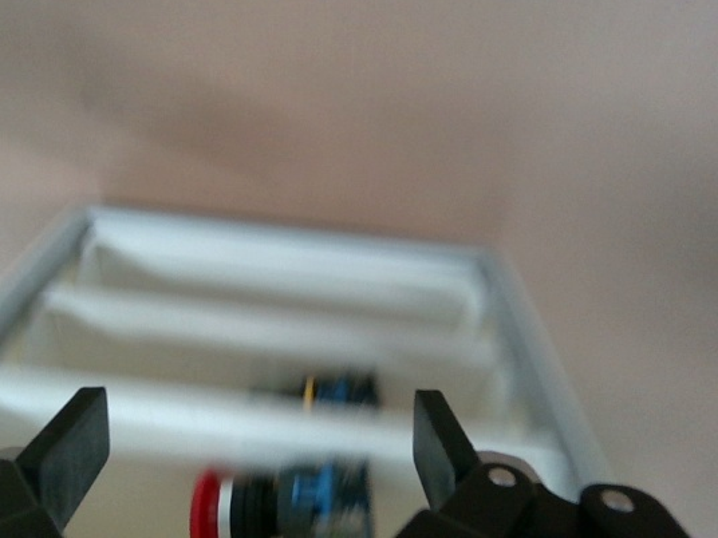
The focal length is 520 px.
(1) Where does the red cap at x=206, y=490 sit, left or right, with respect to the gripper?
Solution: left
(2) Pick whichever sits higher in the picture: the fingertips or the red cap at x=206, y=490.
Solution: the fingertips
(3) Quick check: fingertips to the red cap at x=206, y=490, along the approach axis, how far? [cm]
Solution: 5.7
